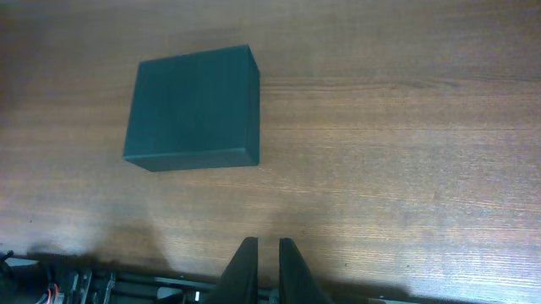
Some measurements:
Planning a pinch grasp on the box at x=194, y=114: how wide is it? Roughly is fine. ~8 in
